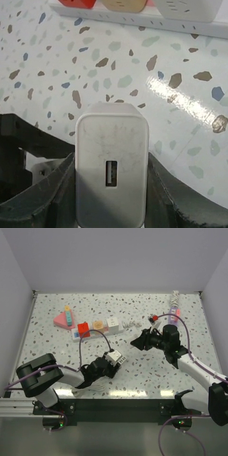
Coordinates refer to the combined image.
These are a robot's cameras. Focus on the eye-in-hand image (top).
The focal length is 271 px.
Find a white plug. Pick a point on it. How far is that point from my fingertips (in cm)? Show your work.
Where the fingertips would meet: at (111, 158), depth ≈ 14.9 cm
White plug: at (110, 156), depth ≈ 11.6 cm
Forward = object depth − fingertip depth = 11.6 − 14.9 = -3.3 cm
Right of the fingertips ≈ 0.0 cm
Down from the fingertips ≈ -0.5 cm
Distance = √(forward² + right² + down²) = √((-3.3)² + 0.0² + (-0.5)²) = 3.3 cm
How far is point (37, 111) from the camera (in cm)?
41.0
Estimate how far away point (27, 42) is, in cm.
46.8
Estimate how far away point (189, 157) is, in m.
0.275
